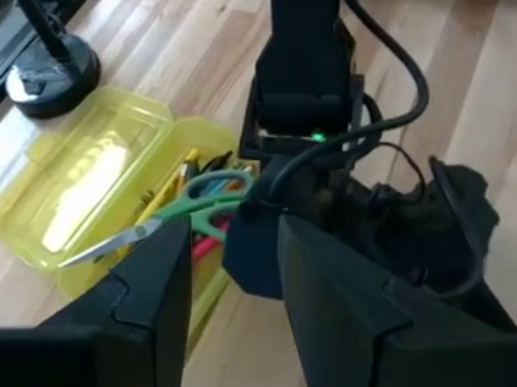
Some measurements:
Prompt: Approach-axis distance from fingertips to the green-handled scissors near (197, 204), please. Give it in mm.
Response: about 311 millimeters

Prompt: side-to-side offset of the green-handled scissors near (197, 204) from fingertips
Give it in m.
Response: 0.013 meters to the left

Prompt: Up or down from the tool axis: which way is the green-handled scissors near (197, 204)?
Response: down

